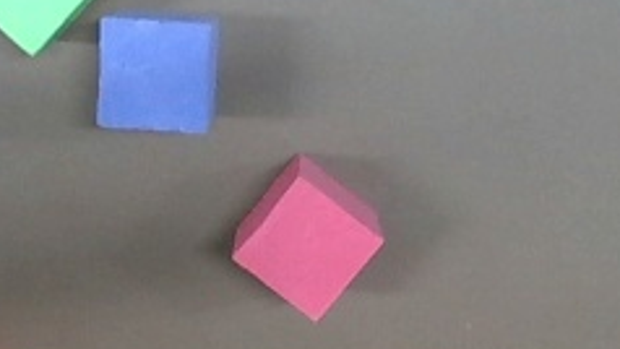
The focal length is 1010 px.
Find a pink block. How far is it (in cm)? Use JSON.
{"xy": [311, 235], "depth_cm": 53.9}
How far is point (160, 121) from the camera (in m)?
0.53
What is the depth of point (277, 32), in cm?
57.8
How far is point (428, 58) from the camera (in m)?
0.58
